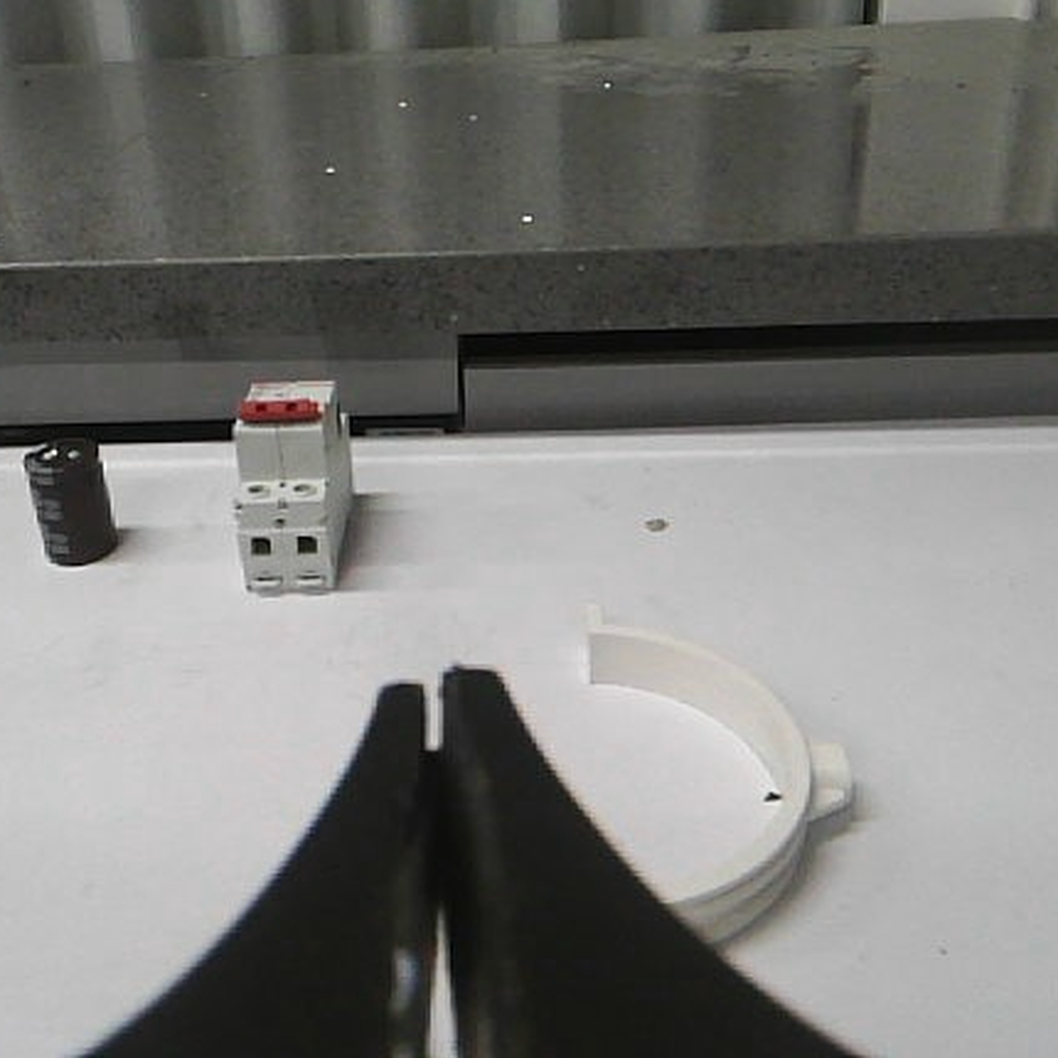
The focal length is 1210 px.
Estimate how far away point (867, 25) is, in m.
1.012
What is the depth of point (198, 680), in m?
0.432
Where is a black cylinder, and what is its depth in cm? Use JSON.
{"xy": [62, 468], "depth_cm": 48.6}
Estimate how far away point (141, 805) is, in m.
0.377
